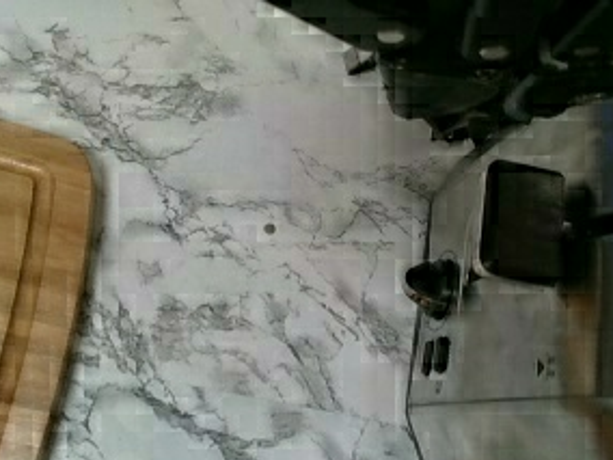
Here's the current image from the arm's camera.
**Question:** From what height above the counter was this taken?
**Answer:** 338 mm

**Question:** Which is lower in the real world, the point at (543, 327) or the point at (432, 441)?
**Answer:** The point at (432, 441)

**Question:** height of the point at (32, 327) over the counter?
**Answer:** 18 mm

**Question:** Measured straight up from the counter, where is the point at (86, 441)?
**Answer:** 0 mm

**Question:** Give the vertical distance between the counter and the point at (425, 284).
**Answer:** 56 mm

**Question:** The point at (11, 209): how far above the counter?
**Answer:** 19 mm

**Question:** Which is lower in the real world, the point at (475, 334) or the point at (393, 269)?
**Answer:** The point at (393, 269)

